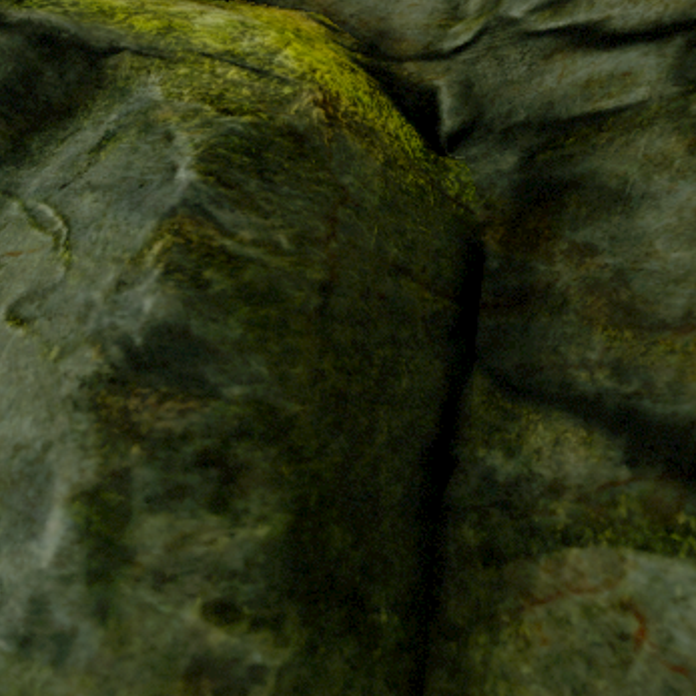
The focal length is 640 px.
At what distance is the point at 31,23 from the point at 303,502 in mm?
938

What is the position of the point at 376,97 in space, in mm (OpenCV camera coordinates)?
(58, -510, 1246)

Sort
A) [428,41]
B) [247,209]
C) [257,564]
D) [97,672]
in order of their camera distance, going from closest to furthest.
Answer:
[97,672] → [257,564] → [247,209] → [428,41]

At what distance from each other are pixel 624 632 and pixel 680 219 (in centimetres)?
55

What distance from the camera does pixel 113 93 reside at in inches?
41.0

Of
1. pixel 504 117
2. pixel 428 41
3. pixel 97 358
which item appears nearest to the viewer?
pixel 97 358

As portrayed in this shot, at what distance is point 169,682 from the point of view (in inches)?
25.5

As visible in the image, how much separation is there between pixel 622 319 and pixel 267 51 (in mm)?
778

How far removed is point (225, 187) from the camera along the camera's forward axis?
87 centimetres

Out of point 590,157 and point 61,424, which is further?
point 590,157

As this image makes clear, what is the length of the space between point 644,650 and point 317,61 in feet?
3.45

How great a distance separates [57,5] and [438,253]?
81 centimetres

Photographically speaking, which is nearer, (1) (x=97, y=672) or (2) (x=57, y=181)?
(1) (x=97, y=672)

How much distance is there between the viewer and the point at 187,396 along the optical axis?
77 cm

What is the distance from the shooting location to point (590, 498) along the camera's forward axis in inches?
31.1

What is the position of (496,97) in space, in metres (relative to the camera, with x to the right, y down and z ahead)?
(0.31, -0.53, 1.27)

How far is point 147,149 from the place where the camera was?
3.06ft

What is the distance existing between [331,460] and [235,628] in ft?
0.70

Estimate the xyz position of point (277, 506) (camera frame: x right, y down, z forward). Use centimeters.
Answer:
(-8, 17, 75)

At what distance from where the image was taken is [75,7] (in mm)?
1115

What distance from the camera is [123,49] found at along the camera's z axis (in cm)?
105

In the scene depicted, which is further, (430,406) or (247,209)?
(430,406)

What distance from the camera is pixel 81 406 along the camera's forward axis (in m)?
0.76
